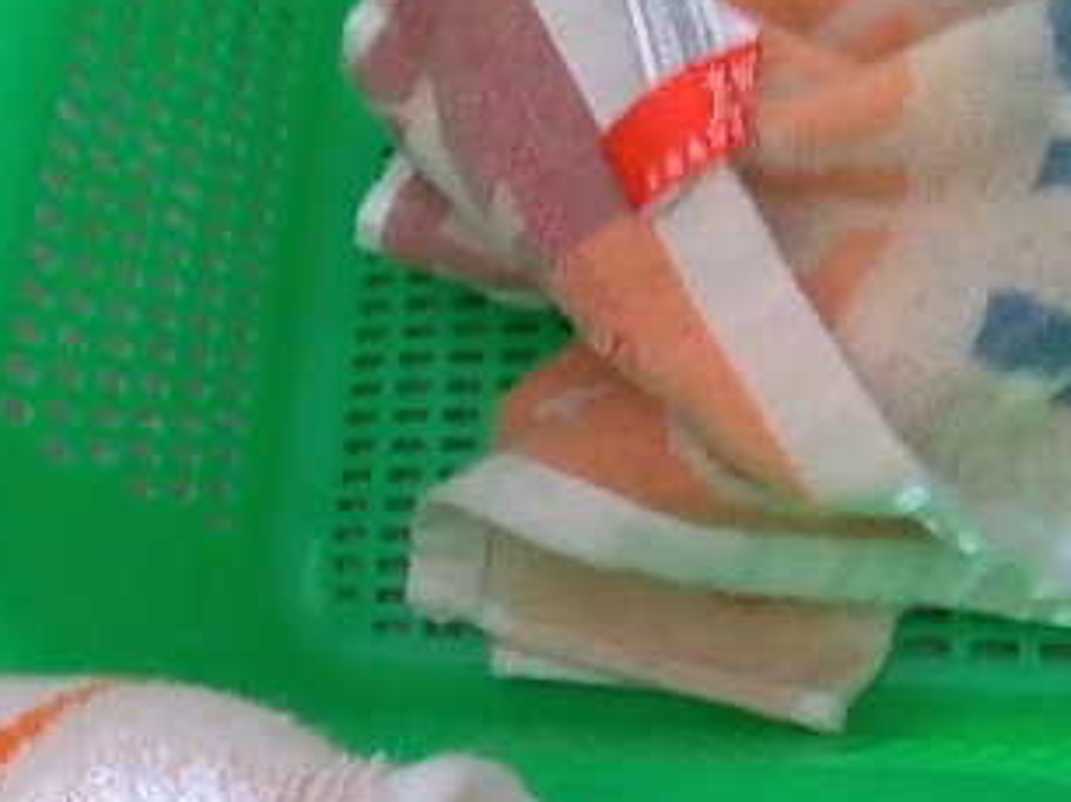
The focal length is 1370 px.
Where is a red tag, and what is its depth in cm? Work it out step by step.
Location: (694, 120)
Edges: (614, 169), (757, 81)
Span in the image = √((757 - 614)² + (169 - 81)²) = 168 px
Actual span ≈ 2.5 cm
Distance from the camera = focal length · actual span / span in the image = 1370 · 2.5 / 168 = 20.4 cm
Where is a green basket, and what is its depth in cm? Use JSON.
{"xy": [166, 418], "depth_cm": 27.1}
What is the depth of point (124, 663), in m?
0.241
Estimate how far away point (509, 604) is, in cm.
26.3
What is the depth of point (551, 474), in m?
0.233
